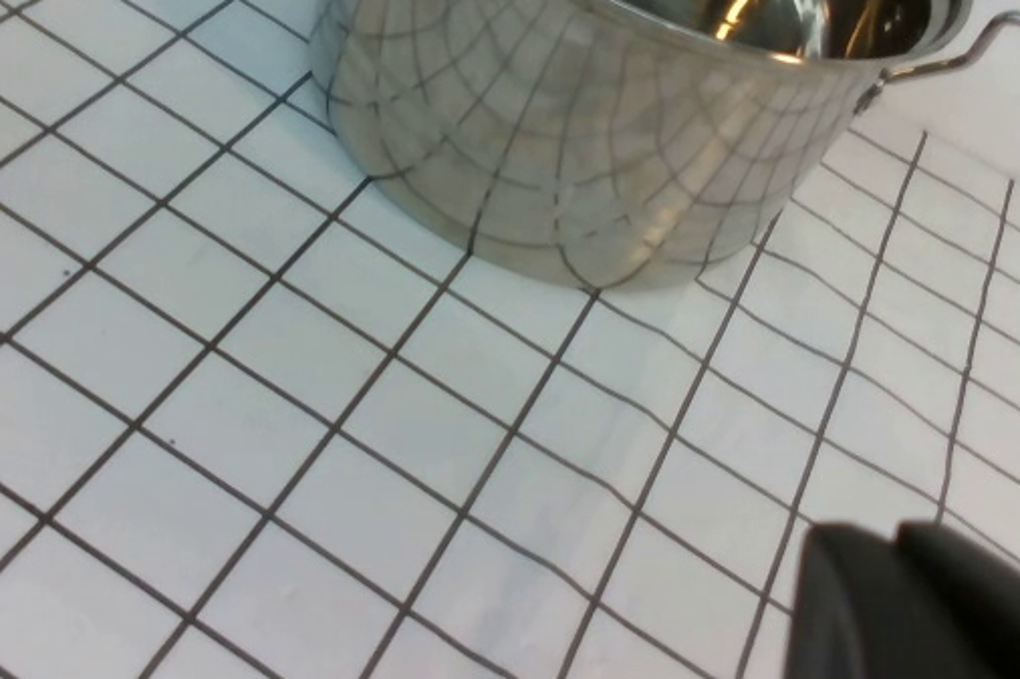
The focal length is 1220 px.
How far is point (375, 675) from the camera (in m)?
0.346
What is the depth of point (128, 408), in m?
0.377
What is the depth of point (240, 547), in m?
0.359
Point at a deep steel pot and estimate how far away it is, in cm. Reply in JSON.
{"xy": [605, 77], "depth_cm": 38.3}
